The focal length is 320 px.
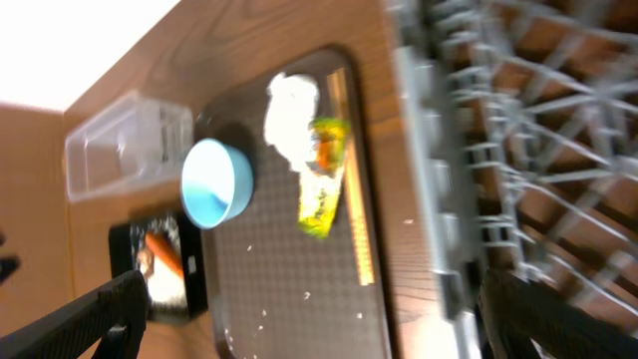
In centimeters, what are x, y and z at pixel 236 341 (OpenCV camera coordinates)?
(-11.9, 24.5, 48.2)

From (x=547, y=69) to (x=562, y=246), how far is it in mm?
137

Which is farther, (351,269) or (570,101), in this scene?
(351,269)

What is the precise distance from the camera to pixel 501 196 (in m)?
0.273

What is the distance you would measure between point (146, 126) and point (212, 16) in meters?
0.208

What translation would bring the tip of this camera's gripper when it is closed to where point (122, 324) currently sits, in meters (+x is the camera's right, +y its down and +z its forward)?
(-0.053, 0.005, -0.007)

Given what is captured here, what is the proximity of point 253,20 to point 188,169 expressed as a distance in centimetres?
23.7

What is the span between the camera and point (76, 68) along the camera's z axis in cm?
74.8

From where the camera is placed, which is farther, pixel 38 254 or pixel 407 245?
pixel 38 254

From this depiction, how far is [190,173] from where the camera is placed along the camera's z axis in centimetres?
48.6

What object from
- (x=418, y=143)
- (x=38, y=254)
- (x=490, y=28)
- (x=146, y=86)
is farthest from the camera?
(x=38, y=254)

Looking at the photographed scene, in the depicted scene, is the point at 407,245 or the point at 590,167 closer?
the point at 590,167

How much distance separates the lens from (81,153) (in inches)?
26.10

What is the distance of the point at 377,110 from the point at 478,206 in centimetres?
14.1

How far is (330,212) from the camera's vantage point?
0.368m

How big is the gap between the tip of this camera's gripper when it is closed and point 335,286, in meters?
0.297

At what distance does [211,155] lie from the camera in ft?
1.553

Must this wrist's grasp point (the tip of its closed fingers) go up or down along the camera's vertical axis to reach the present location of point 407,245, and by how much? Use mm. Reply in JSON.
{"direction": "down", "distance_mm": 34}

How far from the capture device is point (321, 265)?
15.28 inches

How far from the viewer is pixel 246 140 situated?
1.536ft

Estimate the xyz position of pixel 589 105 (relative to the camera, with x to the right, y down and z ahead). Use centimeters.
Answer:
(19.8, -5.3, 23.1)

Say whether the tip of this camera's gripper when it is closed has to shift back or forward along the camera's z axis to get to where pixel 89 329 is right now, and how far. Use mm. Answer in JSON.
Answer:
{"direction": "back", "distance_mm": 21}

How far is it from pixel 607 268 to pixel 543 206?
57mm

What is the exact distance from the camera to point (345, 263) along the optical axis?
0.368 meters

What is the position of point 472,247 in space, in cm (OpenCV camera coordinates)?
(12.5, 5.6, 25.8)

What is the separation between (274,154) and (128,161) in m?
0.435

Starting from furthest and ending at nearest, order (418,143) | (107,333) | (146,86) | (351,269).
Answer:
(146,86) > (351,269) > (418,143) > (107,333)
